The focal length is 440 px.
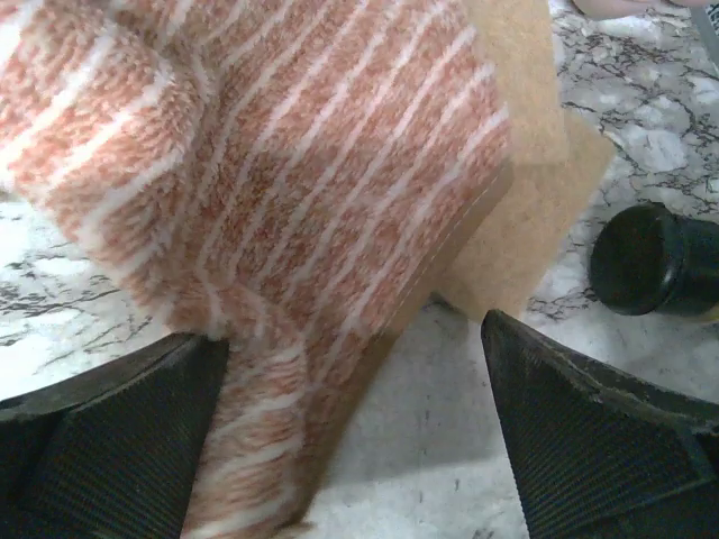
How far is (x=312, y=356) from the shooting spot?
0.15 m

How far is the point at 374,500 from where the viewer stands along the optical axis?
5.98 inches

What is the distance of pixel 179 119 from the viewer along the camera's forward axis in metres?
0.12

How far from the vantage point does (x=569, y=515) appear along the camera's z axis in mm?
89

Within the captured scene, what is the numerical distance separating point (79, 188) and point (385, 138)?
3.77 inches

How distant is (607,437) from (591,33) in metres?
0.20

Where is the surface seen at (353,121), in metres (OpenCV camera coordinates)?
(-0.003, -0.052, 0.154)

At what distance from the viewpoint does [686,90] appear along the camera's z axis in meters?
0.20

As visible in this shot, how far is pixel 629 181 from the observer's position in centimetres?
19.0

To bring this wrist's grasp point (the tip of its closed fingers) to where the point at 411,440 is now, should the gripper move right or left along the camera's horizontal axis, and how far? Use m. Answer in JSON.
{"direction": "right", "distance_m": 0.023}

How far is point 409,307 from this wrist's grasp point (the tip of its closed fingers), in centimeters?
2.6

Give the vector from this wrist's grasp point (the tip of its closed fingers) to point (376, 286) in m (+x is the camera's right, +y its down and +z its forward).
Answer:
(0.011, -0.013, 0.008)

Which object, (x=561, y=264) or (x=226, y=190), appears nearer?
(x=226, y=190)

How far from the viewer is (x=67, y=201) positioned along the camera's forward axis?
110 mm

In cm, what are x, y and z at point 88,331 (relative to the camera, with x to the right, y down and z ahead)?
(-9.6, 2.1, 15.4)

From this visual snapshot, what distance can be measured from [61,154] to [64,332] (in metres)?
0.07

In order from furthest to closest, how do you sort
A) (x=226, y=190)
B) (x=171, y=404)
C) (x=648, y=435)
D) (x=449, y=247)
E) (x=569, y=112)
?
(x=569, y=112) > (x=449, y=247) > (x=226, y=190) > (x=171, y=404) > (x=648, y=435)

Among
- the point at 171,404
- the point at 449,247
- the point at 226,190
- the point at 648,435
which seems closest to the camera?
the point at 648,435

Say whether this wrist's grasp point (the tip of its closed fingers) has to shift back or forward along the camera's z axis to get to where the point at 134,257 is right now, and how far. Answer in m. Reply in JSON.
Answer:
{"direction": "back", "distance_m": 0.030}

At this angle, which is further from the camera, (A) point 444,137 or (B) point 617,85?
(B) point 617,85

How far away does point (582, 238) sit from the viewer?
18.1 cm

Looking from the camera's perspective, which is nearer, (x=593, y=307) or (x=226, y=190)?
(x=226, y=190)

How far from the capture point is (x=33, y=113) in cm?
10.4

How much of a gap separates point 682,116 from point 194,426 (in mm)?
238

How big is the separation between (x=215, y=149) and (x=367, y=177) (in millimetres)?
51

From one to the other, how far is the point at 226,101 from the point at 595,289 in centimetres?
14.9

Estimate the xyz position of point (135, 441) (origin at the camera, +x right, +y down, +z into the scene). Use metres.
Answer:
(-0.045, 0.034, 0.087)
